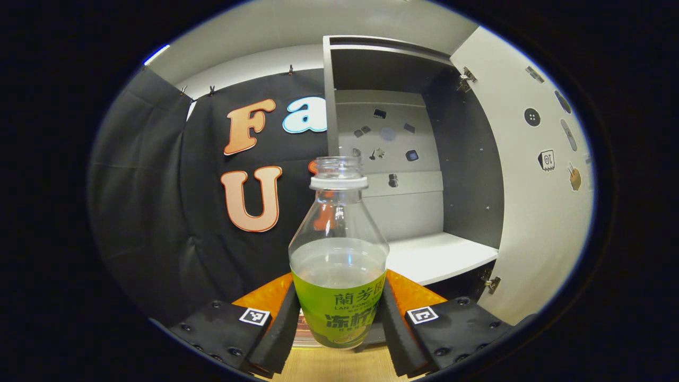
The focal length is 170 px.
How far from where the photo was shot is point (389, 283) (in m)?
0.11

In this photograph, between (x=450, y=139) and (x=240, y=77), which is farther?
(x=240, y=77)

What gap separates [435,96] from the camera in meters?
0.45

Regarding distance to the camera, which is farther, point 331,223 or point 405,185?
point 405,185

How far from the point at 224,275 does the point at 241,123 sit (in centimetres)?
94.0

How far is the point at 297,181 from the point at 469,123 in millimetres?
675

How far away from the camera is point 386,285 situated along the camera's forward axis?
0.343ft

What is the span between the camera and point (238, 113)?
2.278 ft

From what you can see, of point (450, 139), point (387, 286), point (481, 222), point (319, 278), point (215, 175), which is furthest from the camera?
point (215, 175)

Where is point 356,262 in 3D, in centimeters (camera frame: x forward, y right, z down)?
(8.5, 1.0, 4.4)

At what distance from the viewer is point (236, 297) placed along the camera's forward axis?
0.69 metres

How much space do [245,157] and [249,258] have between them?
55.4cm

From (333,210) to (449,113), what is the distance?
0.56m

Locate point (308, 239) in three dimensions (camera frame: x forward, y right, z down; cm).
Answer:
(9.3, -1.7, 3.1)

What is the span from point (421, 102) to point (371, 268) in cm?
72.8

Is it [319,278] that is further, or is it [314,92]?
[314,92]

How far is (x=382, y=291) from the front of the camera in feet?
0.33

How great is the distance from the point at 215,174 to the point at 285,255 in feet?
1.88

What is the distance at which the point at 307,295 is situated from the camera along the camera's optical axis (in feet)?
0.29

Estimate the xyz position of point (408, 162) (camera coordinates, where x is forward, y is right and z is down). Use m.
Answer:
(0.530, 0.235, -0.116)

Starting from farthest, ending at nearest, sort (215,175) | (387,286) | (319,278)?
1. (215,175)
2. (387,286)
3. (319,278)

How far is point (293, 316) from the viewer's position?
0.268ft

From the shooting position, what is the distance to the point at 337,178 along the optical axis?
0.310ft
